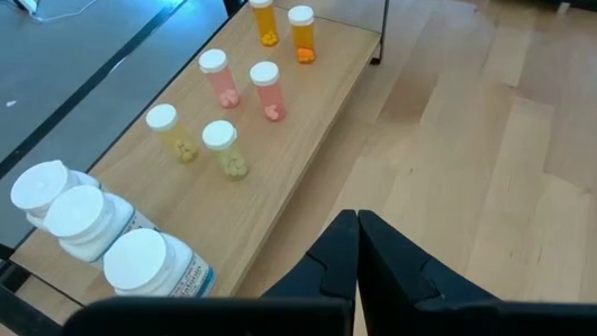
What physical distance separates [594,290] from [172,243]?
36.3cm

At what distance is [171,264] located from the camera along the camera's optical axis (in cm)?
24.4

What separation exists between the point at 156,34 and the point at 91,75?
0.38 metres

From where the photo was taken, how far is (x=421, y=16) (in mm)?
547

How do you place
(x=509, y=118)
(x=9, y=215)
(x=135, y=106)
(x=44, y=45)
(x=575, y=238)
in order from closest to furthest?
(x=575, y=238) → (x=509, y=118) → (x=9, y=215) → (x=135, y=106) → (x=44, y=45)

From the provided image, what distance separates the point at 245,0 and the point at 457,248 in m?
0.47

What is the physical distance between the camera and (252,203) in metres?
0.34

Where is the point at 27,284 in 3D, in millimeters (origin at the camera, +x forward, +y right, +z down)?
(380, -269, 117)

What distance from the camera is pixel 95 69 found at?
1.76m

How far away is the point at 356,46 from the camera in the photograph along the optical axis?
0.44 metres

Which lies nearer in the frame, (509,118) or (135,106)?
(509,118)

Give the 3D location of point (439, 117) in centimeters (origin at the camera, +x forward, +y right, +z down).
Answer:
(43.6, 17.3, -6.2)

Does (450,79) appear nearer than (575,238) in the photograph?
No

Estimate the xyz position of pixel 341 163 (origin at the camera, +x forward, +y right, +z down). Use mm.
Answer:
(416, 50, -5)

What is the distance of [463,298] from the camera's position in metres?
0.06

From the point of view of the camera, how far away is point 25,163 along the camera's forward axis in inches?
58.27

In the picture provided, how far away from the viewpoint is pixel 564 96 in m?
0.43

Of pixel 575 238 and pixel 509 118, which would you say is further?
pixel 509 118

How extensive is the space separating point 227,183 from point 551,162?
35.1cm

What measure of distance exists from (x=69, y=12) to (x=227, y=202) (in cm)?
224.4

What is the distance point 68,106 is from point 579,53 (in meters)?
1.81

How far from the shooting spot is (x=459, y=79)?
1.531 ft

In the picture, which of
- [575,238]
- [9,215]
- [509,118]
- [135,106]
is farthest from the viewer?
[135,106]
